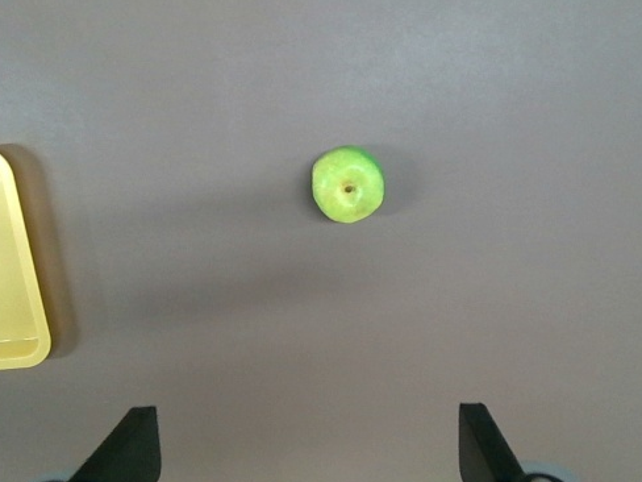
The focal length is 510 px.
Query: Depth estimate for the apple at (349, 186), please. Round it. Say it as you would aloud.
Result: Fifty-one centimetres
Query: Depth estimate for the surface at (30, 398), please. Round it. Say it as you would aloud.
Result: Sixty-seven centimetres
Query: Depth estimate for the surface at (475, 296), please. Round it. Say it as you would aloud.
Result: Sixty centimetres
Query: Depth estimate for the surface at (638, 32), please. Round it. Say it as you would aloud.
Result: Fifty-one centimetres
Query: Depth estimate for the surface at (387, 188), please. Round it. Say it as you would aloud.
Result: Fifty-seven centimetres
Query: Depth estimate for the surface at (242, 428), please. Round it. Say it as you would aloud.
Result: Sixty-six centimetres
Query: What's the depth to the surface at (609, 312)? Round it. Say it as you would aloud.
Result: Fifty-nine centimetres
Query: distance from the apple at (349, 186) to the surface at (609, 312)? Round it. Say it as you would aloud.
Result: Thirty-five centimetres
